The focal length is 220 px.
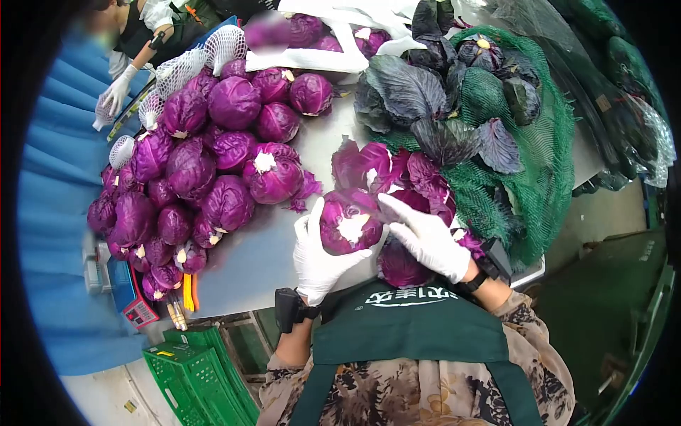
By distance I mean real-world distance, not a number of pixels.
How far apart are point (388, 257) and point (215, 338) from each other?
872 millimetres

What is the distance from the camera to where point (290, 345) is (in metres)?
0.313

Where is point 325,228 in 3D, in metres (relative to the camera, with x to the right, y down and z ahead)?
(-0.039, 0.022, 0.340)

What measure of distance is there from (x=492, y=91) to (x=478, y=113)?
0.205ft

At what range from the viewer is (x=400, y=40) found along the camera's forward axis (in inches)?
12.32

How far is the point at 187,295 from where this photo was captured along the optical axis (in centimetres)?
44.8

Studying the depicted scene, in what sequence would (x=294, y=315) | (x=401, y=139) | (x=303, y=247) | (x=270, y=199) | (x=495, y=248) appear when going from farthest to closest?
(x=401, y=139) > (x=270, y=199) > (x=303, y=247) > (x=294, y=315) > (x=495, y=248)

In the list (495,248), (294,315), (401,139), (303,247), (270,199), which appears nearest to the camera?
(495,248)

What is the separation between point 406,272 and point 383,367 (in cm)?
22.8

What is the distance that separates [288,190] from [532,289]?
1.262m

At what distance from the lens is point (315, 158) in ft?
1.513

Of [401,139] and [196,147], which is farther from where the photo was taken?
[401,139]

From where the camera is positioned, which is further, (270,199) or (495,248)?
(270,199)

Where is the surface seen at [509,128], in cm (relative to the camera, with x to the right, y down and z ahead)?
(36.7, -19.8, 37.5)

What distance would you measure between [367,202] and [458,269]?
0.576ft

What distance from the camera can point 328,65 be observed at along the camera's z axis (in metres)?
0.394

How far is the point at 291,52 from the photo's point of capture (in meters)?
0.370

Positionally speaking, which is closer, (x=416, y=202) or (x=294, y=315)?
(x=294, y=315)

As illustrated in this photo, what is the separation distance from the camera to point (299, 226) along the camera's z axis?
355mm

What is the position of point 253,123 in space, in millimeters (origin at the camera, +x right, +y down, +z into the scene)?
(-214, -199, 414)

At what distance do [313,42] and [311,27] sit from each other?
42 mm

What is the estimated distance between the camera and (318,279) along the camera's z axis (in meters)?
0.338

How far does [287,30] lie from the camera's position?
1.114 ft
